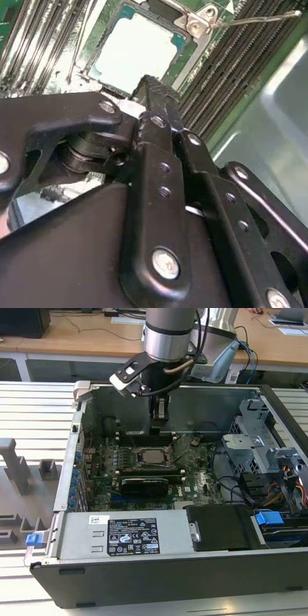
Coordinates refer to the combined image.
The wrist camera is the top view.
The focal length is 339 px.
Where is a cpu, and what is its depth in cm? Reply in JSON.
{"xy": [134, 53], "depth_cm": 21.7}
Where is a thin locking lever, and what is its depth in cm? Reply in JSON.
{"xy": [260, 18], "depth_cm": 21.3}
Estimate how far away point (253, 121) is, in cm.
23.6
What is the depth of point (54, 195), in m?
0.280
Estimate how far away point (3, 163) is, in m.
0.069
